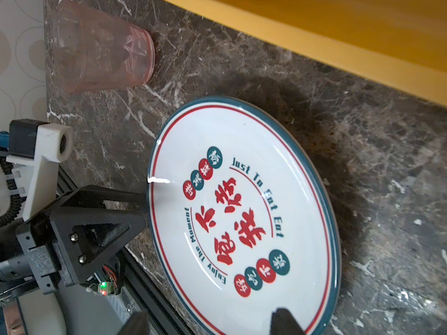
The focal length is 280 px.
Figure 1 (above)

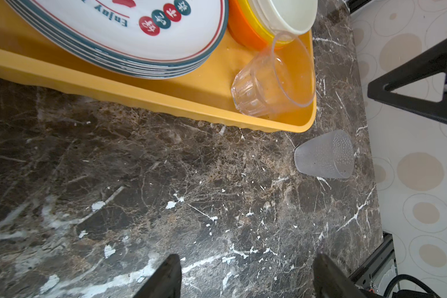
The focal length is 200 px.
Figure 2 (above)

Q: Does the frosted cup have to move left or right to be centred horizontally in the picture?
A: left
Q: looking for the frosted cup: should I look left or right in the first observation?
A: left
